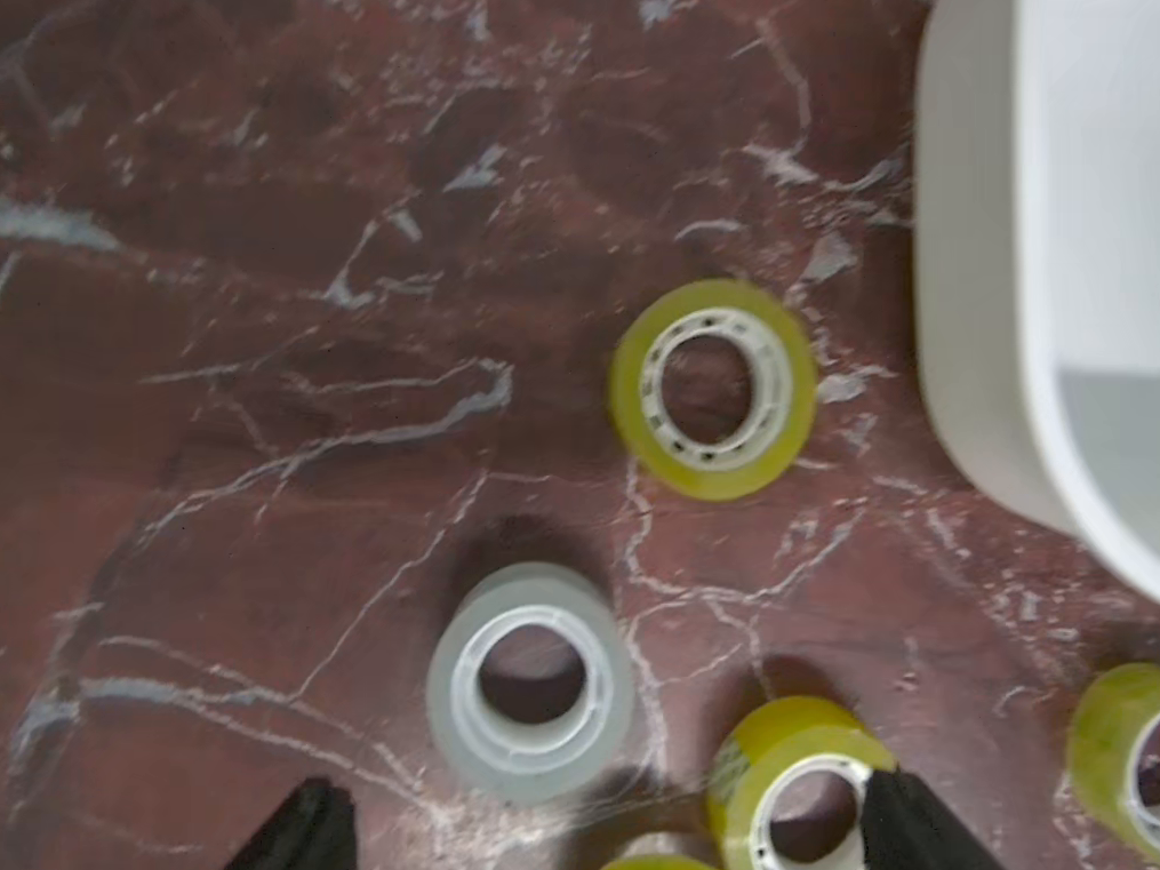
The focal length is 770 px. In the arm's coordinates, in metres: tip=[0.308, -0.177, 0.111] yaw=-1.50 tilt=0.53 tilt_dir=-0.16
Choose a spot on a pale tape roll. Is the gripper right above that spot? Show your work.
Pale tape roll: pixel (528, 763)
Going straight down, the gripper lands at: (559, 628)
Gap right in the image ≈ -0.007 m
Gap up in the image ≈ -0.029 m
Image right, in the arm's axes = (cos(yaw), sin(yaw)) = (cos(-1.50), sin(-1.50)) = (0.071, -0.997)
Image up, in the arm's axes = (-sin(yaw), cos(yaw)) = (0.997, 0.071)
Move = gap right × image right + gap up × image up = -0.007 × (0.071, -0.997) + (-0.029) × (0.997, 0.071) = (-0.029, 0.005) m
Target = tip + move = (0.308, -0.177) + (-0.029, 0.005) = (0.279, -0.172) m
Distance to move = √((-0.029)² + 0.005²) = 0.029 m
Lined up (within 0.02 m)? 0.029 ≥ 0.02, so no
